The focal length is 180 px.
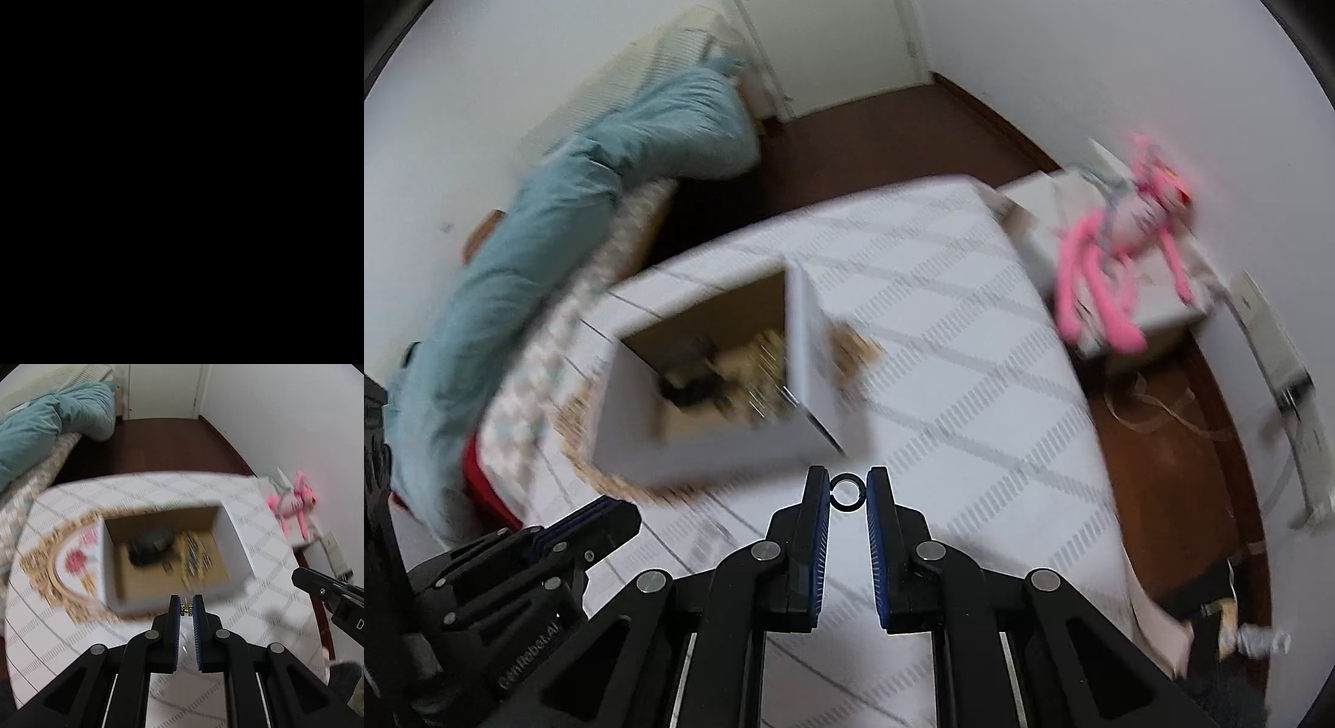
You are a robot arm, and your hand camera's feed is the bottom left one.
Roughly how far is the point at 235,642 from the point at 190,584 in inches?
7.70

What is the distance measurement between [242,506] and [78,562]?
1.120ft

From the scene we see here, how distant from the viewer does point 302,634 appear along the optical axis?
0.744 feet

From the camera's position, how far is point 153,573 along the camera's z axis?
0.26 meters

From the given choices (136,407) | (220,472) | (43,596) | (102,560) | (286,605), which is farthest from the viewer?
(136,407)

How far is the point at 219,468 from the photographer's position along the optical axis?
1.25 m

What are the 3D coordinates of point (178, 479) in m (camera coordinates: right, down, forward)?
(-0.010, -0.155, 0.387)

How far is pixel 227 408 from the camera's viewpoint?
1.22 m

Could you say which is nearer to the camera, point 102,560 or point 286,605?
point 102,560

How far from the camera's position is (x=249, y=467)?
1.16 metres

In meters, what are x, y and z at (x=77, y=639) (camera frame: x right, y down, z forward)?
(-0.149, 0.130, 0.191)

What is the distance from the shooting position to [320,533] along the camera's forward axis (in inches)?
25.69

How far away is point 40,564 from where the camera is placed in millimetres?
239

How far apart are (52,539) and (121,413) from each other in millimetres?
2122

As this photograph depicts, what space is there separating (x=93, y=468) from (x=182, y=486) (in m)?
1.06

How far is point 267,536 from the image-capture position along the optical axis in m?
0.33

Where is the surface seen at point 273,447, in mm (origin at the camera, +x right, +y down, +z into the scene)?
(554, -611, 848)

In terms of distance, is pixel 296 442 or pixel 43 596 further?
pixel 296 442

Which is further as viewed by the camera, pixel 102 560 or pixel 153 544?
pixel 153 544

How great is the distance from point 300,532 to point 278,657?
0.84 m

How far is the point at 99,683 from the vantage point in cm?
4.2

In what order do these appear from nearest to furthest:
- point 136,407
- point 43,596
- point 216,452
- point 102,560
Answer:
point 102,560 → point 43,596 → point 216,452 → point 136,407

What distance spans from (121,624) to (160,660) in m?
0.18
